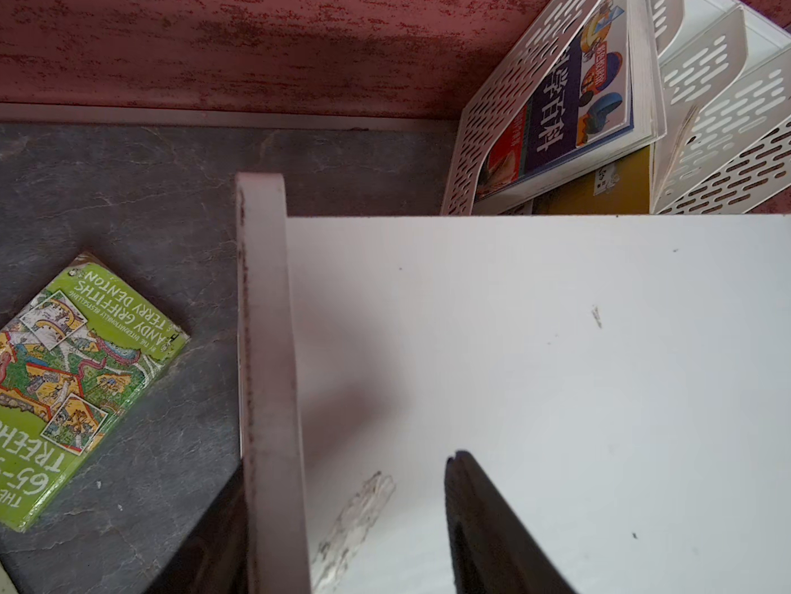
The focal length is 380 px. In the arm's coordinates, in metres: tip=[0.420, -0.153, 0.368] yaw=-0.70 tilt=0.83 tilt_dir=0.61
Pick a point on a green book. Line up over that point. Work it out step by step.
Green book: at (22, 412)
Going straight down, the gripper lands at: (349, 465)
Offset right in the picture ≈ -0.219 m
Offset up in the picture ≈ 0.001 m
Picture right, in the arm's axes = (cos(yaw), sin(yaw)) = (cos(-0.70), sin(-0.70)) = (0.765, -0.644)
Picture up, in the arm's axes = (-sin(yaw), cos(yaw)) = (0.644, 0.765)
Move = offset right · picture right + offset up · picture up = -0.219 · (0.765, -0.644) + 0.001 · (0.644, 0.765) = (-0.167, 0.142) m
Target = tip + move = (0.420, -0.153) + (-0.167, 0.142) = (0.253, -0.011) m
Distance to move = √((-0.167)² + 0.142²) = 0.219 m
Already lined up (within 0.02 m)? 0.219 ≥ 0.02, so no
